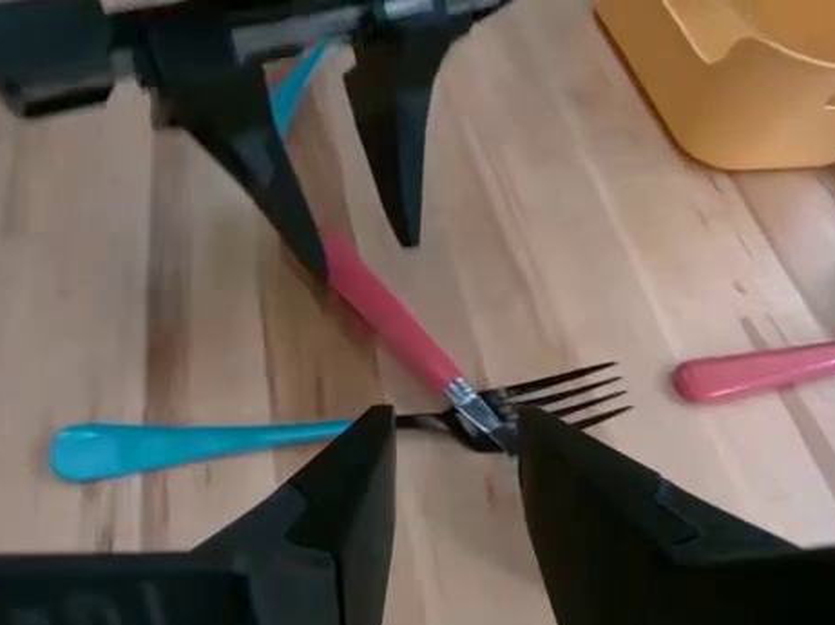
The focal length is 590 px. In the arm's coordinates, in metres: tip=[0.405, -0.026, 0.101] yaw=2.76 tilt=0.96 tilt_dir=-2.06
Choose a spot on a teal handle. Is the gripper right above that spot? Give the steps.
Teal handle: pixel (100, 451)
Going straight down, the gripper lands at: (388, 558)
Offset right in the picture ≈ -0.100 m
Offset up in the picture ≈ 0.029 m
Picture right, in the arm's axes = (cos(yaw), sin(yaw)) = (cos(2.76), sin(2.76)) = (-0.928, 0.372)
Picture up, in the arm's axes = (-sin(yaw), cos(yaw)) = (-0.372, -0.928)
Move = offset right × picture right + offset up × picture up = -0.100 × (-0.928, 0.372) + 0.029 × (-0.372, -0.928) = (0.082, -0.064) m
New position = tip + move = (0.405, -0.026) + (0.082, -0.064) = (0.487, -0.090) m
Length of the move = √(0.082² + (-0.064)²) = 0.104 m
Lined up (within 0.02 m)? 0.104 ≥ 0.02, so no
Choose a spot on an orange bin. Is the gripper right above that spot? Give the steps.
Orange bin: pixel (781, 78)
Going straight down, the gripper lands at: (388, 558)
Offset right in the picture ≈ 0.173 m
Offset up in the picture ≈ 0.205 m
Picture right, in the arm's axes = (cos(yaw), sin(yaw)) = (cos(2.76), sin(2.76)) = (-0.928, 0.372)
Picture up, in the arm's axes = (-sin(yaw), cos(yaw)) = (-0.372, -0.928)
Move = offset right × picture right + offset up × picture up = 0.173 × (-0.928, 0.372) + 0.205 × (-0.372, -0.928) = (-0.237, -0.126) m
New position = tip + move = (0.405, -0.026) + (-0.237, -0.126) = (0.168, -0.152) m
Length of the move = √((-0.237)² + (-0.126)²) = 0.268 m
Lined up (within 0.02 m)? 0.268 ≥ 0.02, so no
